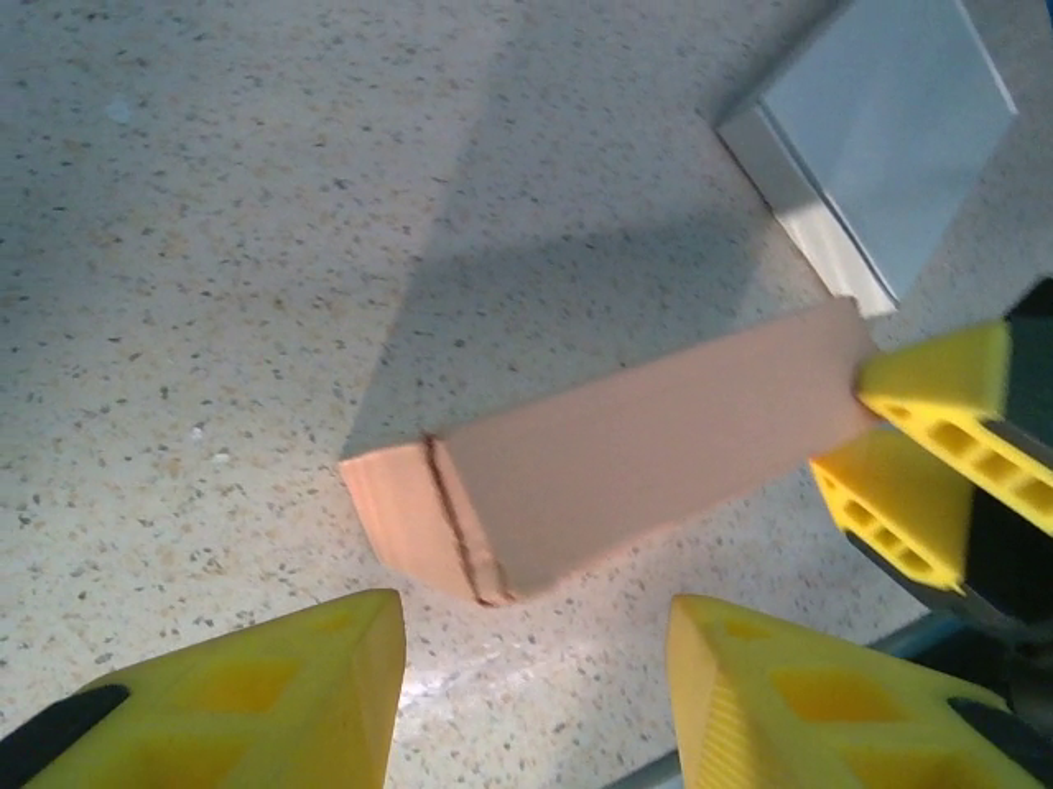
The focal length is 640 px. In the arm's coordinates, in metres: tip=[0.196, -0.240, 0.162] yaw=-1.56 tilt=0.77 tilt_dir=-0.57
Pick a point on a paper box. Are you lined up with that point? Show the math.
Paper box: pixel (626, 452)
Going straight down, the gripper lands at: (338, 547)
Offset right in the picture ≈ 0.044 m
Offset up in the picture ≈ 0.030 m
Picture right, in the arm's axes = (cos(yaw), sin(yaw)) = (cos(-1.56), sin(-1.56)) = (0.011, -1.000)
Picture up, in the arm's axes = (-sin(yaw), cos(yaw)) = (1.000, 0.011)
Move = offset right · picture right + offset up · picture up = 0.044 · (0.011, -1.000) + 0.030 · (1.000, 0.011) = (0.030, -0.044) m
Target = tip + move = (0.196, -0.240) + (0.030, -0.044) = (0.226, -0.284) m
Distance to move = √(0.030² + (-0.044)²) = 0.053 m
Lined up (within 0.02 m)? 0.053 ≥ 0.02, so no
